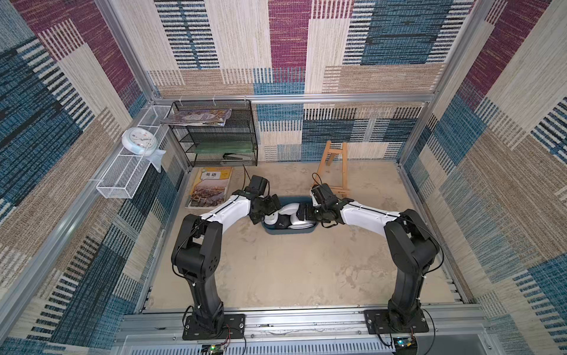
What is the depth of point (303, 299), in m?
0.80
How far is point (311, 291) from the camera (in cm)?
81.8
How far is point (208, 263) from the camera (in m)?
0.49
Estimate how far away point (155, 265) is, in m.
0.94
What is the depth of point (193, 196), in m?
1.07
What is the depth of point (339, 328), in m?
0.75
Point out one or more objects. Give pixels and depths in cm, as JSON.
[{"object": "black stapler", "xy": [227, 156], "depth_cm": 110.5}, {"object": "magazine on shelf top", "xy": [192, 117], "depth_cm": 88.4}, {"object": "black wire mesh shelf", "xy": [227, 144], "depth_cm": 113.2}, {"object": "white round clock", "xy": [142, 141], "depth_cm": 76.4}]
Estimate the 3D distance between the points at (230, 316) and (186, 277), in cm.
32.9
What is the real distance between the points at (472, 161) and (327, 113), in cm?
58.6
